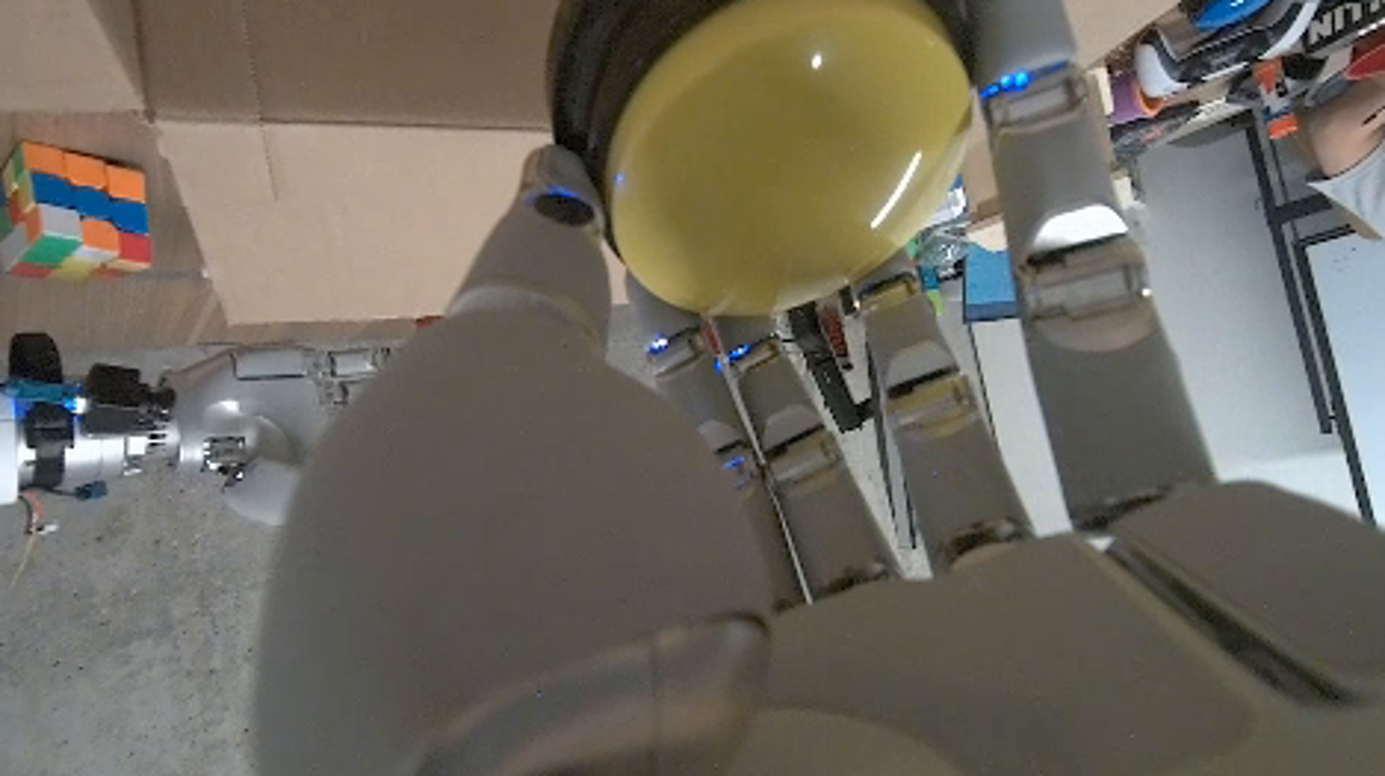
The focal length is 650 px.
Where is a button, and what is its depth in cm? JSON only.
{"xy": [757, 75], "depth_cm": 10.3}
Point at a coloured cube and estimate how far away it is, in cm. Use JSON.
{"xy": [75, 208], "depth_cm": 39.8}
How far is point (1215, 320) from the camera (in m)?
1.772
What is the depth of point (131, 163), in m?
0.425
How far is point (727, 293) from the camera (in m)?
0.134
